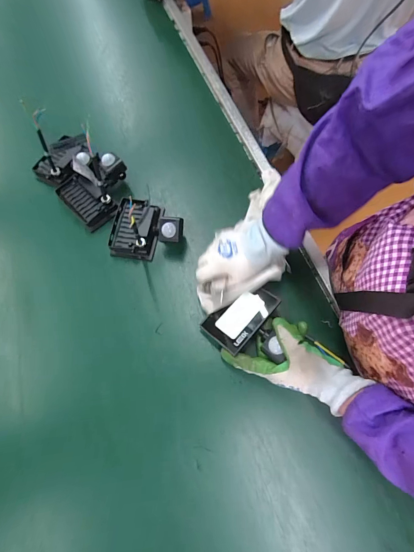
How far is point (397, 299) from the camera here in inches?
11.04

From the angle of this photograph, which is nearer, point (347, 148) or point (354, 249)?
point (347, 148)

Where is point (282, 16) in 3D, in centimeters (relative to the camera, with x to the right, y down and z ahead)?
(20.4, -69.7, 79.6)

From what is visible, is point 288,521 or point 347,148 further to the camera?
point 288,521

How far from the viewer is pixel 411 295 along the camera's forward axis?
266 millimetres

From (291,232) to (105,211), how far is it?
1.092 ft

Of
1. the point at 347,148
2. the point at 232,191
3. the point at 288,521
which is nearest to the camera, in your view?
the point at 347,148

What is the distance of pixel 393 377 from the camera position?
31.4cm

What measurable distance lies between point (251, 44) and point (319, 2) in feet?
1.414

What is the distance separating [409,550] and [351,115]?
0.516 m

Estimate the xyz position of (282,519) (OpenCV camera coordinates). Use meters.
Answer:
(0.099, 0.321, 0.389)

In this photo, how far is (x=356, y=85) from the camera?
0.278 m

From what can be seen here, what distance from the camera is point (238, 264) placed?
0.444 meters

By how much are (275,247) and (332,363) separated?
173 mm

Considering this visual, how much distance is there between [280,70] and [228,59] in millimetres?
446

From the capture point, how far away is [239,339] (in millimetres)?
431

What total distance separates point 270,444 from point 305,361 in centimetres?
14.9

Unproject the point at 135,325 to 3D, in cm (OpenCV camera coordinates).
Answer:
(-12.4, 8.6, 52.4)

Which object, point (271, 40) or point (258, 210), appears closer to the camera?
point (258, 210)

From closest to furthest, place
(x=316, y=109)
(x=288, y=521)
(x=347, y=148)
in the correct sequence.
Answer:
(x=347, y=148) < (x=288, y=521) < (x=316, y=109)

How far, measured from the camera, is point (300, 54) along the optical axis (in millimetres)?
811

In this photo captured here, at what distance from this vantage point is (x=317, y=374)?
0.355 metres

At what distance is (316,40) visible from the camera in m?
0.771
